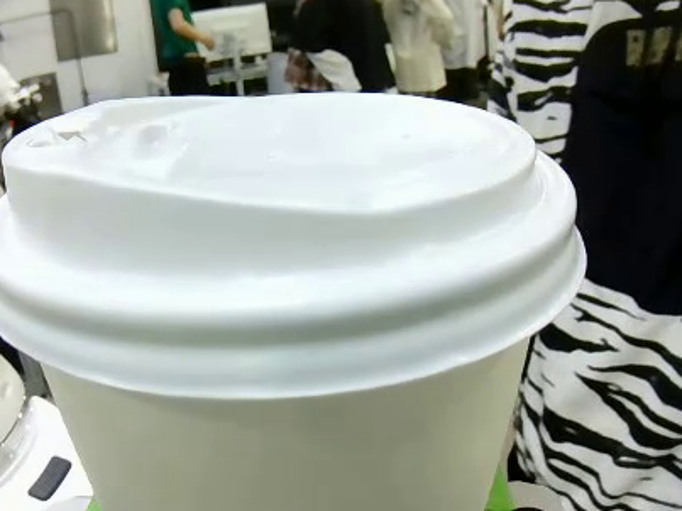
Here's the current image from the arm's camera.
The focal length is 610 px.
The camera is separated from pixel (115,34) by 5.58 m.
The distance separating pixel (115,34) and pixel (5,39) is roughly 1.11 m.
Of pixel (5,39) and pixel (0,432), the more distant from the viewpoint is pixel (5,39).
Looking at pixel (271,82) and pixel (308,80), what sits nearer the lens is pixel (308,80).
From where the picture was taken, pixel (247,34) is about 4.73 m away.
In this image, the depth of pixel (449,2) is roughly 4.04 m.
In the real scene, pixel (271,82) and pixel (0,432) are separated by 4.84 m, point to point.
